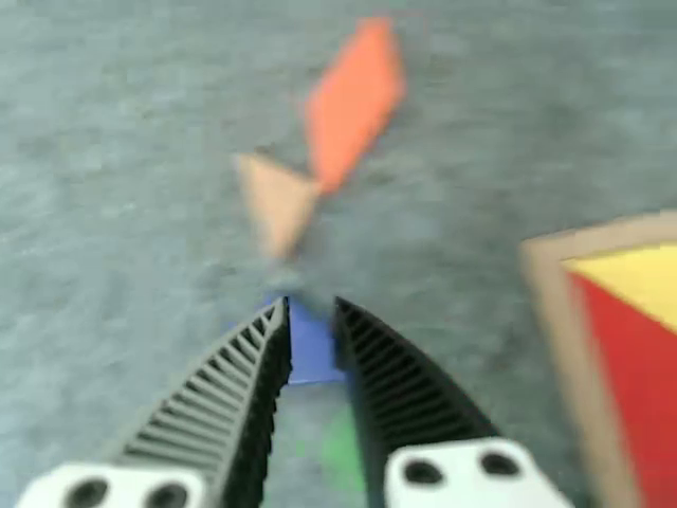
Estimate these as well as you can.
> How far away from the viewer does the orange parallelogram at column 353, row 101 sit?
around 179 mm
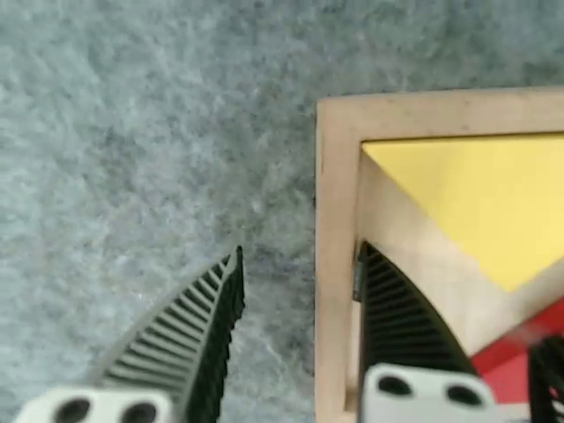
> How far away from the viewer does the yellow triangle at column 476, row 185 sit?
around 109 mm
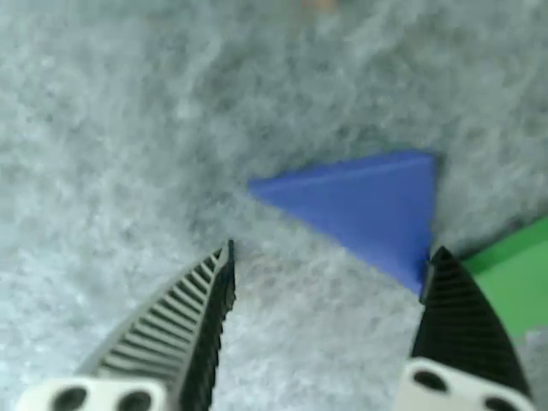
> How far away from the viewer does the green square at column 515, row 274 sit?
around 129 mm
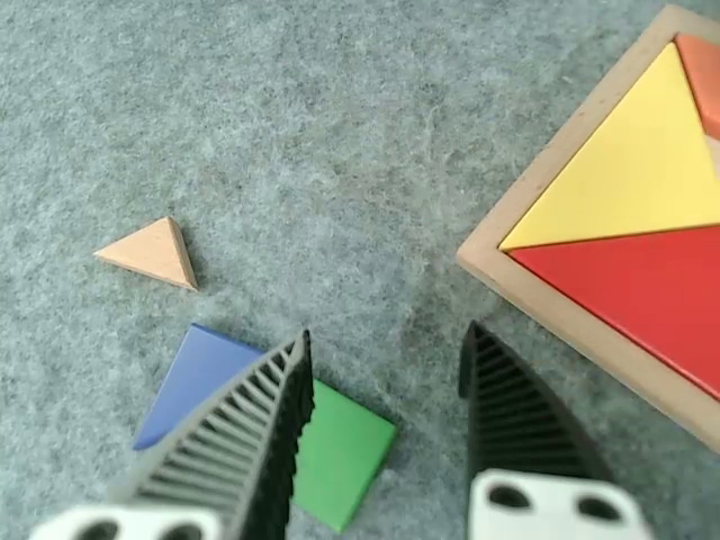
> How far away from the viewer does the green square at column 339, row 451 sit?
around 153 mm
